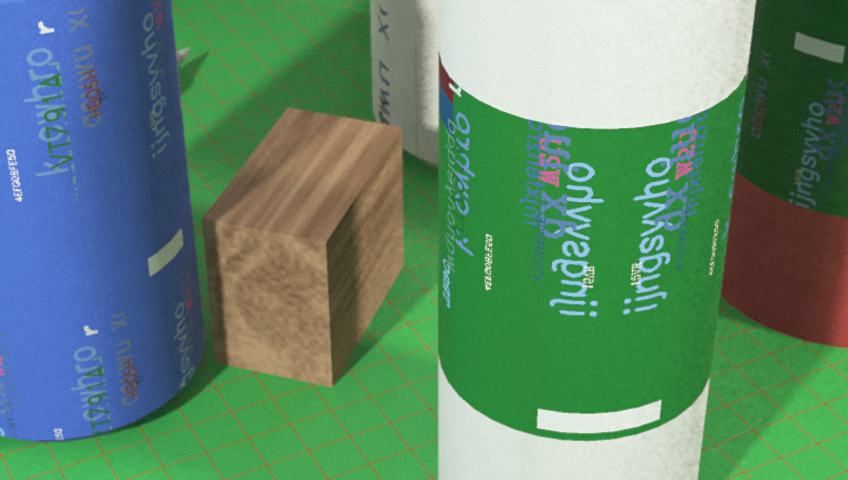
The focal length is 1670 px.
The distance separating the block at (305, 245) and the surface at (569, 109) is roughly 115 mm.
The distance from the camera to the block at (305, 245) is 398 mm.
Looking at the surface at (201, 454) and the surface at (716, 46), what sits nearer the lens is the surface at (716, 46).
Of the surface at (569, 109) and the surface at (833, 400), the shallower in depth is the surface at (569, 109).
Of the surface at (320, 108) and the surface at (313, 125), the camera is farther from the surface at (320, 108).
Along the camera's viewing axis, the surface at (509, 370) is 340 mm out.
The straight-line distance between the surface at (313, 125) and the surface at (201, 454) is 94 mm.
